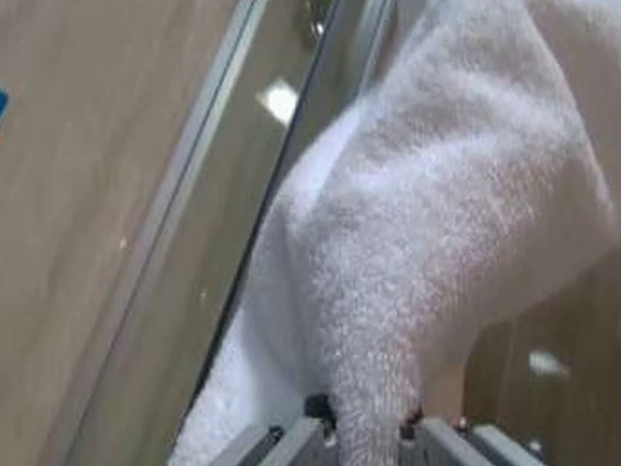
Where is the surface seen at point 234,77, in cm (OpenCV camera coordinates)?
(-13.5, -21.1, 106.6)

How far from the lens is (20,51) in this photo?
3.018ft

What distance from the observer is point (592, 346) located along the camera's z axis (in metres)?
1.193

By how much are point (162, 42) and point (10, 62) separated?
0.245m

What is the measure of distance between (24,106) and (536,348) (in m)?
1.064

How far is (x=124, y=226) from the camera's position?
38.12 inches

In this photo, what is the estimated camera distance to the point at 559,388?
1211 millimetres

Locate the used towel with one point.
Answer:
[543,119]

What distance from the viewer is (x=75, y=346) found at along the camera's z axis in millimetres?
907

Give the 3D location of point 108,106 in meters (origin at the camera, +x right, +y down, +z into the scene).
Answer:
(-0.329, -0.157, 0.978)

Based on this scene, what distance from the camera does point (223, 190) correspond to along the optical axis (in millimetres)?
1027

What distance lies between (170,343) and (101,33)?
15.80 inches

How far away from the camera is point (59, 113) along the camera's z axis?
93.9cm

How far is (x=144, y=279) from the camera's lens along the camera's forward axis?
37.15 inches

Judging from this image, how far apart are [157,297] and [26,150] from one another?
0.257 m
